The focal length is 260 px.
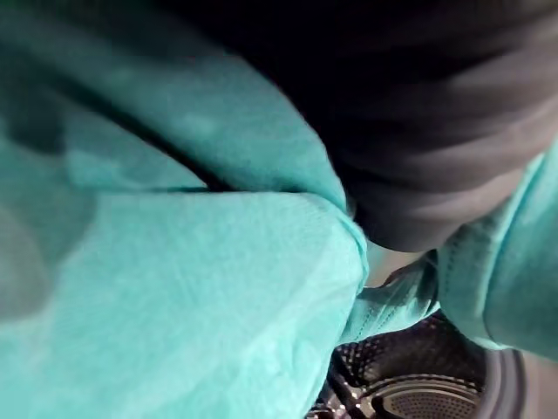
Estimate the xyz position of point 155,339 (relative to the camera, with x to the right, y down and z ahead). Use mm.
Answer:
(-37, 35, 76)

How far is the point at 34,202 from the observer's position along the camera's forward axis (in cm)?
6.8

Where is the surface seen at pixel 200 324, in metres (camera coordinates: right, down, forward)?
(-0.027, 0.033, 0.083)

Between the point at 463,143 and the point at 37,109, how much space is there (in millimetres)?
126

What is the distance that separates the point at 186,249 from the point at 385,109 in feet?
0.247

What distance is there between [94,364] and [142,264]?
0.027 meters

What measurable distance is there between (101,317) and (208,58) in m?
0.079

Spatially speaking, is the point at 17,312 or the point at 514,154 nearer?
the point at 17,312

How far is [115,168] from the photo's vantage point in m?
0.081

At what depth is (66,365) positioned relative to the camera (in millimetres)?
64

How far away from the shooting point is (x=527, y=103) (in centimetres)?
6.7

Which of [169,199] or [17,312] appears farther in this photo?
[169,199]

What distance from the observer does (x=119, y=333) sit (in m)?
0.072

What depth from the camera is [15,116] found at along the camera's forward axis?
0.071 metres

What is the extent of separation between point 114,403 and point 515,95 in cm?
12.7

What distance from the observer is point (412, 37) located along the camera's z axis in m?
0.057

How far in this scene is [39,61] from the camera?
7.3 centimetres

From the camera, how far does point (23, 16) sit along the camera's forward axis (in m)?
0.066

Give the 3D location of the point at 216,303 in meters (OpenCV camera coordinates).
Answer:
(-0.022, 0.027, 0.085)

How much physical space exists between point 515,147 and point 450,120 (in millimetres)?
27
